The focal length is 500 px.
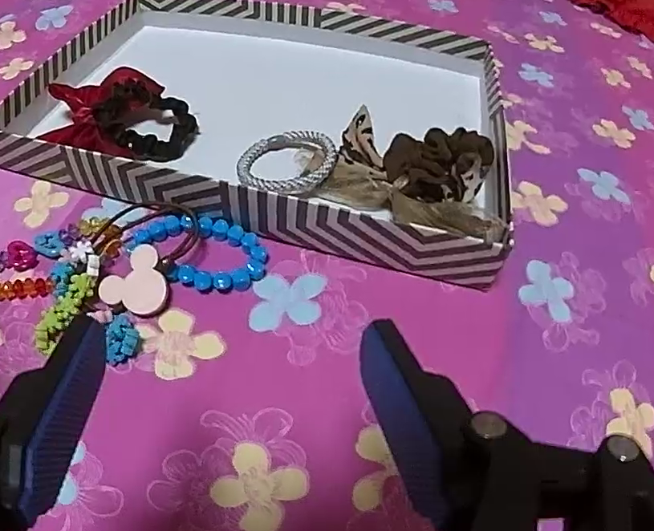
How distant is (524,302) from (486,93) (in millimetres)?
172

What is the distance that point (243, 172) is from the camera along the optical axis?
0.28 m

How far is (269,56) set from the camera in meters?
0.38

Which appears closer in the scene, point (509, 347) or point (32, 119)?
point (509, 347)

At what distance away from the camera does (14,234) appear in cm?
24.7

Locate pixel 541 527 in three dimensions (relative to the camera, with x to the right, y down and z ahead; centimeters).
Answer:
(9.8, 11.5, 17.9)

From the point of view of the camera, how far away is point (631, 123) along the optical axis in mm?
377

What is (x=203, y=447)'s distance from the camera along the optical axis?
0.19 meters

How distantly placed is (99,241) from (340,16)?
0.881ft

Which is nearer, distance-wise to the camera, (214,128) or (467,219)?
(467,219)

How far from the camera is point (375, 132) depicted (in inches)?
12.81

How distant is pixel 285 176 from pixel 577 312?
190mm

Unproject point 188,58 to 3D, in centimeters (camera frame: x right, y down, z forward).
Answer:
(-11.2, -17.3, 37.2)

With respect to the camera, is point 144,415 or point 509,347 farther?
point 509,347

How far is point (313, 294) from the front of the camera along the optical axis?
9.64 inches

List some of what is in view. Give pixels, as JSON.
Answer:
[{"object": "rainbow bead bracelet", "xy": [14, 281]}, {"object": "blue bead bracelet", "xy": [227, 261]}]

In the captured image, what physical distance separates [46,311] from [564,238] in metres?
0.29

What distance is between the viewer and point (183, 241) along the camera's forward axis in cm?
23.8
